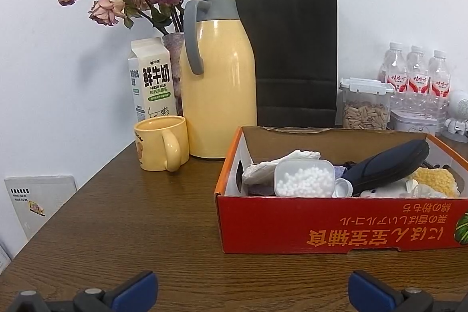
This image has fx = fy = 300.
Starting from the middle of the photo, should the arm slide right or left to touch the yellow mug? left
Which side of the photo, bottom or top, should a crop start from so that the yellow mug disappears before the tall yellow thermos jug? bottom
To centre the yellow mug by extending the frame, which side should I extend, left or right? left
